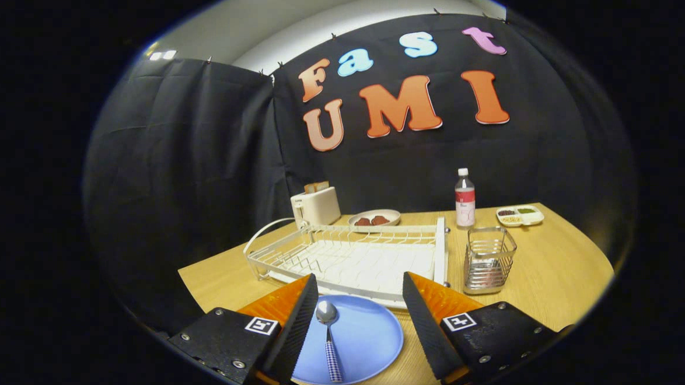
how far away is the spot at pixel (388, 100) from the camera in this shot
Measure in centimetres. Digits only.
74.1

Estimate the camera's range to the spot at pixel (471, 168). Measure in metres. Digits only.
0.611

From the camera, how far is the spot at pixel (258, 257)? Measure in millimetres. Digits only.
380

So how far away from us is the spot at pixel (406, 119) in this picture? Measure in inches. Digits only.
28.3

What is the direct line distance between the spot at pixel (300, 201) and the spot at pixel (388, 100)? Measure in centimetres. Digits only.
61.9

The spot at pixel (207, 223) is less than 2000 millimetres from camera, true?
yes

